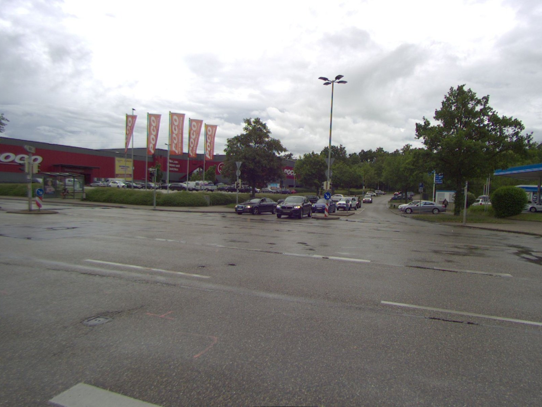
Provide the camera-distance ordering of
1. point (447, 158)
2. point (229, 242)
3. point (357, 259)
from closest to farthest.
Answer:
point (357, 259), point (229, 242), point (447, 158)

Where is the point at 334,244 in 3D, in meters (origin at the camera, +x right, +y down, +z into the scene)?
(1.88, 1.18, 9.87)

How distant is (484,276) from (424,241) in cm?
506

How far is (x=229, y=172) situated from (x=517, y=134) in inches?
1021

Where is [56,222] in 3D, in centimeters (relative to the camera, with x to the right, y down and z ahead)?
(-786, 66, 1265)

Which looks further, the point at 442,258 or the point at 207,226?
the point at 207,226

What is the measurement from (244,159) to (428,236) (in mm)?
23747

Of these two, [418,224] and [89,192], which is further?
[89,192]

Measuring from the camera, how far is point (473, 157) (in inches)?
1208

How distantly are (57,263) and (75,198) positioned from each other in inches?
1267

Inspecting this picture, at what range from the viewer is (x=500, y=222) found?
72.3 feet

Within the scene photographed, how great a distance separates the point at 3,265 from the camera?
585 centimetres

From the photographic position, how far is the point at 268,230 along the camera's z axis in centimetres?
1295

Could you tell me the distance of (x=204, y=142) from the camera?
3992cm

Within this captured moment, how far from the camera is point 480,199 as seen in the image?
3928cm

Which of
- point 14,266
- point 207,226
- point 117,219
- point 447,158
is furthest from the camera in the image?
point 447,158

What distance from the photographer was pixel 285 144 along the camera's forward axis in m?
37.3

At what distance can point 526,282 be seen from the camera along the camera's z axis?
237 inches

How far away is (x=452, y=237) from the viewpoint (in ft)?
43.1

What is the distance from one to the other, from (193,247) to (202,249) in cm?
55

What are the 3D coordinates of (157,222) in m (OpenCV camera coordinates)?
(-4.94, 0.78, 14.77)

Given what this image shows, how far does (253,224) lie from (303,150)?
43.2 meters

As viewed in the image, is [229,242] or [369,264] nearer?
[369,264]
